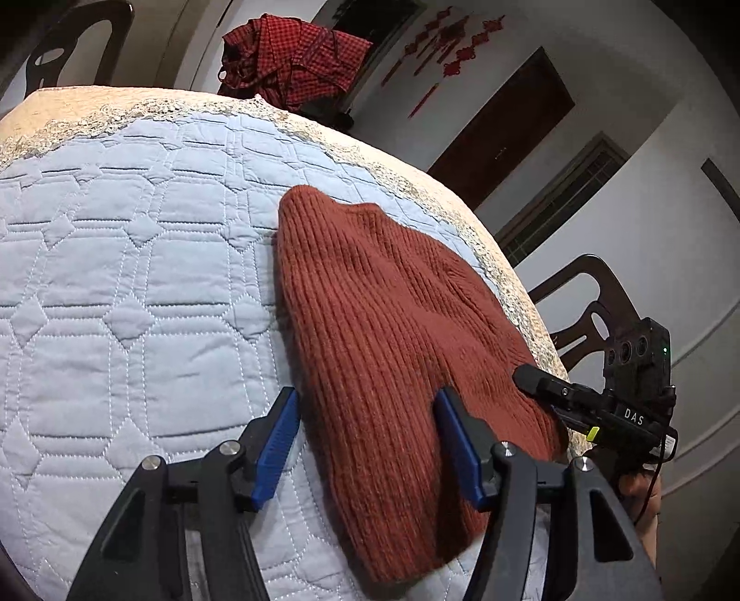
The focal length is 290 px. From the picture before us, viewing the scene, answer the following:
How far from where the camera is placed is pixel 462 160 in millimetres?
2194

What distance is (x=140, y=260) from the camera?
0.113m

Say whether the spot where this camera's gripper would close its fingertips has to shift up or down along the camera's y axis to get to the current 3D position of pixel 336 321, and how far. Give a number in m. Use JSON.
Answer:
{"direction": "up", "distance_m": 0.033}

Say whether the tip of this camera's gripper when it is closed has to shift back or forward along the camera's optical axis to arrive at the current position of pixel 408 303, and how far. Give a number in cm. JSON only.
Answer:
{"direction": "forward", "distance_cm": 2.2}

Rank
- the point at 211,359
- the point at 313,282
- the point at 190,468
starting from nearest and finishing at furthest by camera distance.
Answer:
the point at 190,468 → the point at 211,359 → the point at 313,282

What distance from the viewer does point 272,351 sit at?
0.132 meters

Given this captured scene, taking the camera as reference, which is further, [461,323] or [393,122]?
[393,122]

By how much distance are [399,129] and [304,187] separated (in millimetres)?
2741

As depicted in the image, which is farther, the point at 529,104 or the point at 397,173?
the point at 529,104

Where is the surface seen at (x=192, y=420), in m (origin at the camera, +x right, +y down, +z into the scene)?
(-0.069, 0.041, 0.093)

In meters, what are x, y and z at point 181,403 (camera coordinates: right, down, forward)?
(-0.074, 0.035, 0.094)

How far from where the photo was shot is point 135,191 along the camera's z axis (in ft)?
0.422

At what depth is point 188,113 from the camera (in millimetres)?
206

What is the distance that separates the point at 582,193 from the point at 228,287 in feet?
9.855

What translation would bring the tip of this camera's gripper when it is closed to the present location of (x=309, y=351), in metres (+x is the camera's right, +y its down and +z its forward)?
(-0.023, -0.021, -0.015)

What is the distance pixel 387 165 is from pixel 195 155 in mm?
309

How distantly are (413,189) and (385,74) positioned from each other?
3.288 meters

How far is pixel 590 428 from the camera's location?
0.185 meters

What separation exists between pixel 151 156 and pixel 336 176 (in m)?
0.191

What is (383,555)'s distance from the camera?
0.257 ft

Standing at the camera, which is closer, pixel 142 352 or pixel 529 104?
pixel 142 352

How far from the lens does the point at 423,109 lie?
6.655ft

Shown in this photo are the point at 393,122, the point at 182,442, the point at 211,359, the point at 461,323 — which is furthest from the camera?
the point at 393,122

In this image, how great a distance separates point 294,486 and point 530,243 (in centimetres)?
299.1

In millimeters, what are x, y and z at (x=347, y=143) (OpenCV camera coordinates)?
(-28, -270, 381)

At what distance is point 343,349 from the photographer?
0.114m

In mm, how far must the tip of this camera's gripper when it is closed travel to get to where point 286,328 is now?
51
